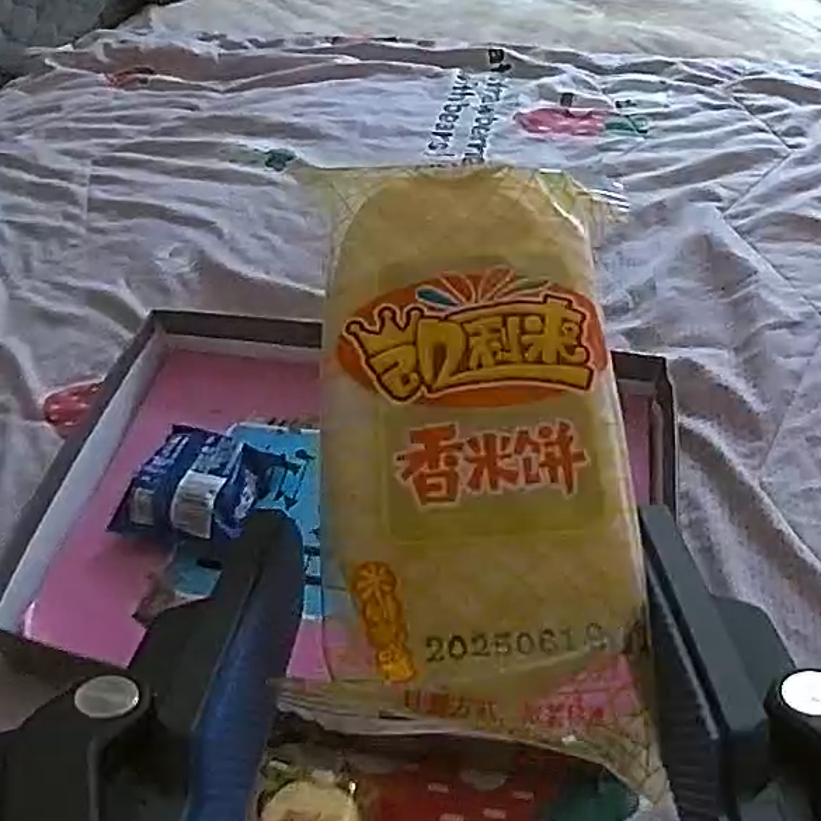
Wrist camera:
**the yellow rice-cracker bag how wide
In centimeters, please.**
Approx. 3.8 centimetres

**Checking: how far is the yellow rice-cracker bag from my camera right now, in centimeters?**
Approx. 9.9 centimetres

